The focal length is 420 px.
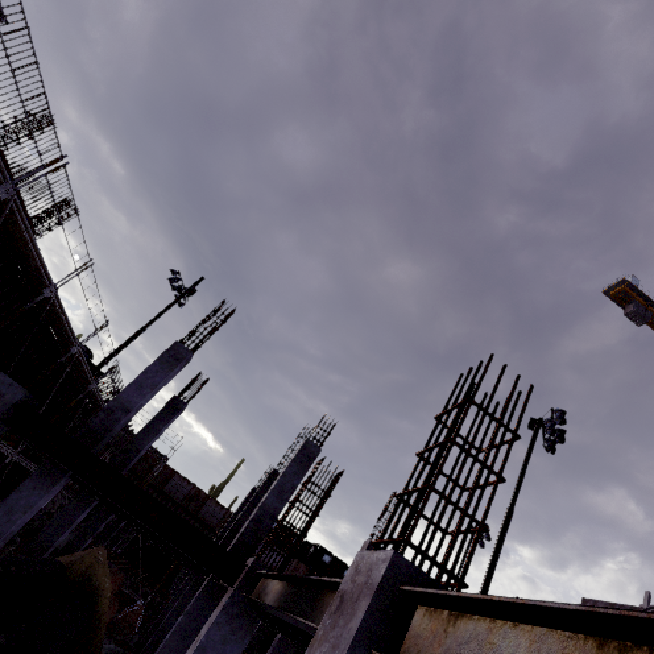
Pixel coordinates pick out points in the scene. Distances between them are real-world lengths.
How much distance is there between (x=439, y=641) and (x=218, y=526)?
42656mm

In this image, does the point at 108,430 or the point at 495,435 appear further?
the point at 108,430

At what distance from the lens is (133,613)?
26.9 meters

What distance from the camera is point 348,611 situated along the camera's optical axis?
95.0 inches

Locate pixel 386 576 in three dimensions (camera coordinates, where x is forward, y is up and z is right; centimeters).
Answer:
(235, -147, 36)

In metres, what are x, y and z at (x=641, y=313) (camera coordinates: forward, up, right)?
(50.04, 1.49, 38.77)

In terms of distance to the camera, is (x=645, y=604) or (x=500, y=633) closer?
(x=500, y=633)

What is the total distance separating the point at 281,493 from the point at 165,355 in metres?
5.35

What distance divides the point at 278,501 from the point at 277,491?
293mm

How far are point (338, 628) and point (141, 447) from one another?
15556 millimetres

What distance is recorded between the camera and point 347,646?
2.14 m

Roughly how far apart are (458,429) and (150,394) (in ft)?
36.6

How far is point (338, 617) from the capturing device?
2.48 meters

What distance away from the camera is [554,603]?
137 cm

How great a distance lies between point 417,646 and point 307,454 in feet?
35.8

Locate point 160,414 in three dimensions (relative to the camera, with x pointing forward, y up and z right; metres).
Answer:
(16.76, -3.55, -6.50)

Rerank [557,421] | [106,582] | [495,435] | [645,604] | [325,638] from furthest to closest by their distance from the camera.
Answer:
[645,604], [557,421], [106,582], [495,435], [325,638]

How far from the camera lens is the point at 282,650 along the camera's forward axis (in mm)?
18136

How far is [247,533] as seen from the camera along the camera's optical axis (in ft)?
36.6

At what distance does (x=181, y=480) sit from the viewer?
4034 centimetres

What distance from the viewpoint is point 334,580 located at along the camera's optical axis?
130 inches

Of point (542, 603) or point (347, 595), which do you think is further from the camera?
point (347, 595)

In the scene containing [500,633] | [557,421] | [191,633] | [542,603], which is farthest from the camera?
[557,421]
